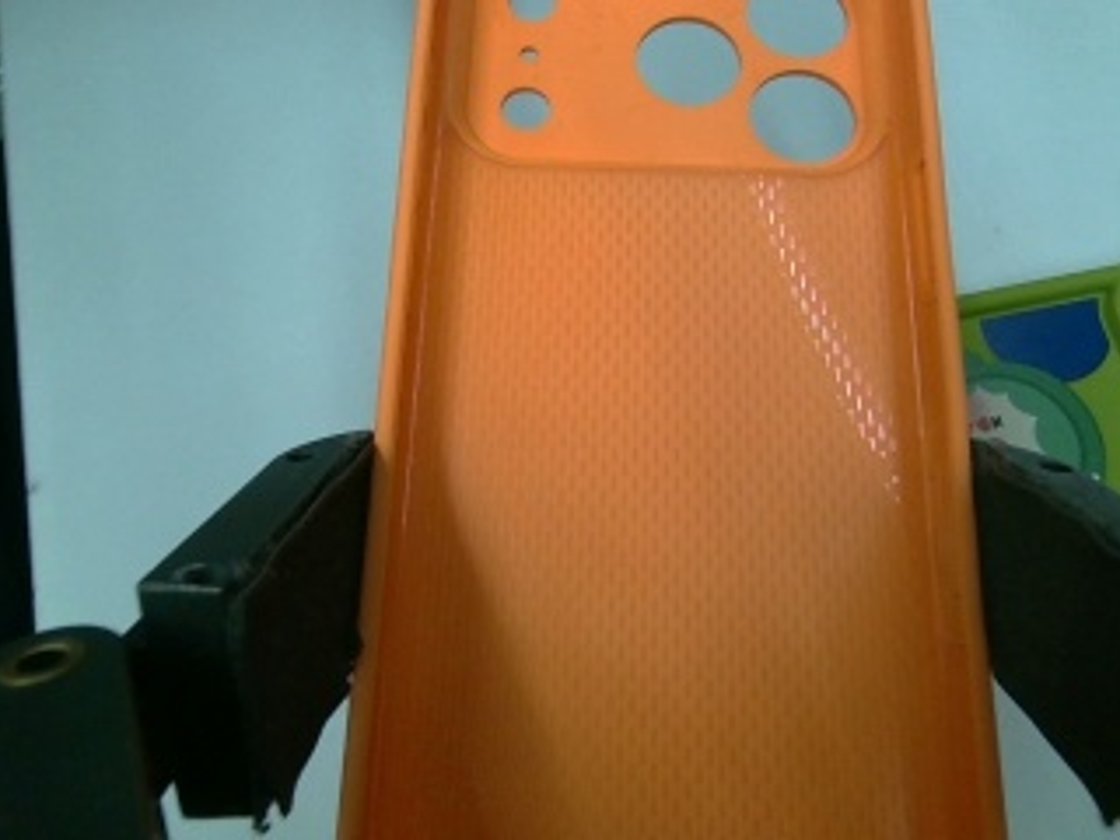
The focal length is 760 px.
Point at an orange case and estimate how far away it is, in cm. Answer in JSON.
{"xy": [673, 659], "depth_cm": 8.8}
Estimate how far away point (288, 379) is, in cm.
18.7
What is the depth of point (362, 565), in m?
0.083
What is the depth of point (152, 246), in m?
0.200
